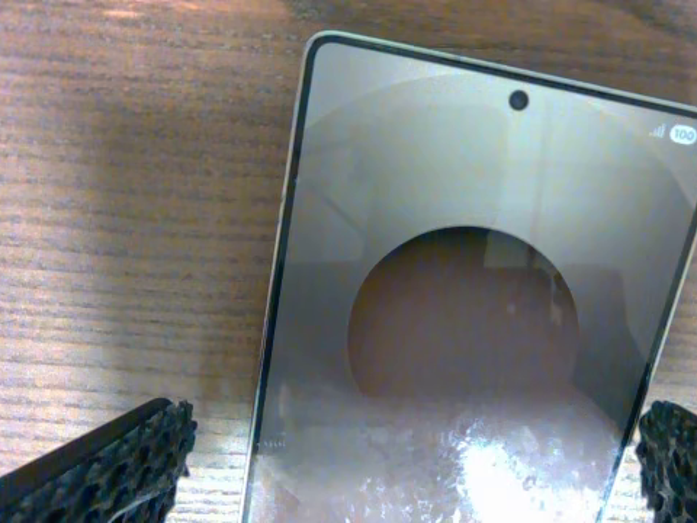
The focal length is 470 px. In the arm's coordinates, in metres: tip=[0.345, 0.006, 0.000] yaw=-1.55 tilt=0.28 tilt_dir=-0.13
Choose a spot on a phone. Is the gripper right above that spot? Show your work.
Phone: at (498, 186)
Going straight down, the gripper lands at: (411, 407)
Offset right in the picture ~ 0.017 m
Offset up in the picture ~ 0.049 m
Picture right, in the arm's axes = (cos(yaw), sin(yaw)) = (cos(-1.55), sin(-1.55)) = (0.021, -1.000)
Picture up, in the arm's axes = (-sin(yaw), cos(yaw)) = (1.000, 0.021)
Move = offset right * picture right + offset up * picture up = 0.017 * (0.021, -1.000) + 0.049 * (1.000, 0.021) = (0.049, -0.016) m
Goal = tip + move = (0.345, 0.006) + (0.049, -0.016) = (0.394, -0.010) m
Distance to move = sqrt(0.049**2 + (-0.016)**2) = 0.052 m
Lined up (within 0.02 m)? 0.052 >= 0.02, so no
